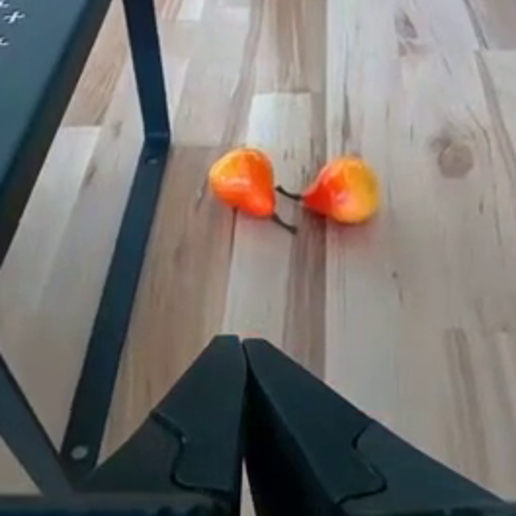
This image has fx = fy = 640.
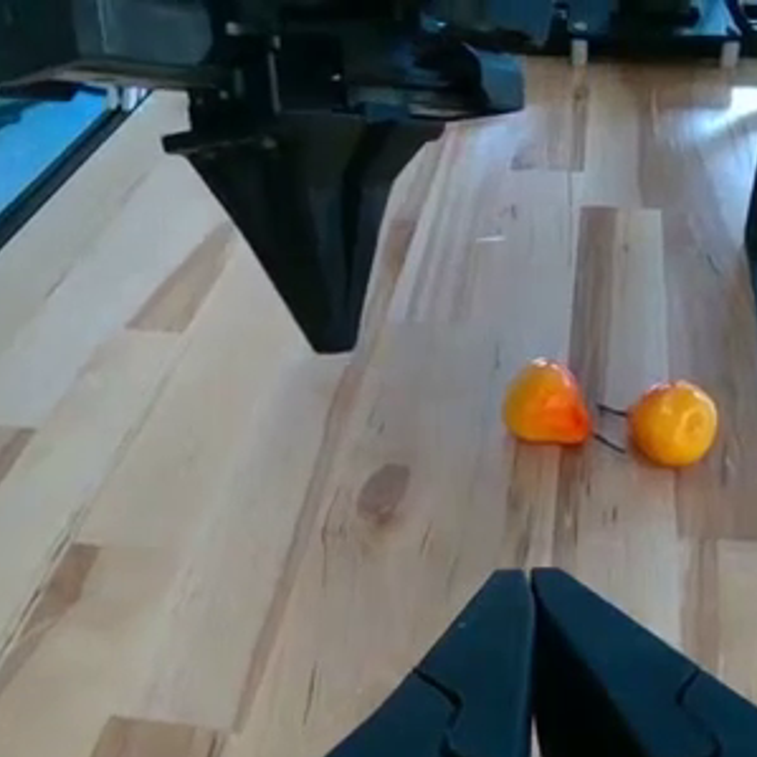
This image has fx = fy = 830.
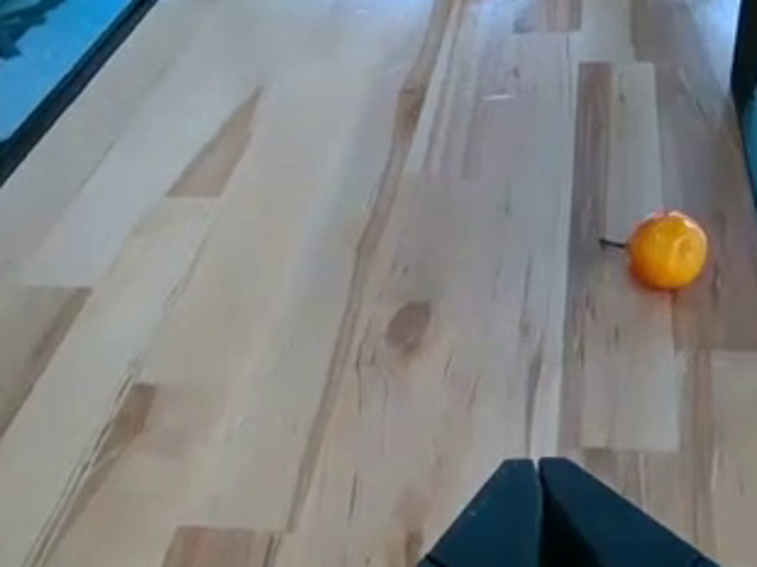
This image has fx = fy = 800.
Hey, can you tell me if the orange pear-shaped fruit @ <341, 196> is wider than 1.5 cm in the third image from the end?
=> Yes
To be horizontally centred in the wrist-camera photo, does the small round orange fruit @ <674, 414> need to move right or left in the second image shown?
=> Left
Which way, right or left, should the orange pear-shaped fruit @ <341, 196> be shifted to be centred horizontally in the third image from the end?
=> Left
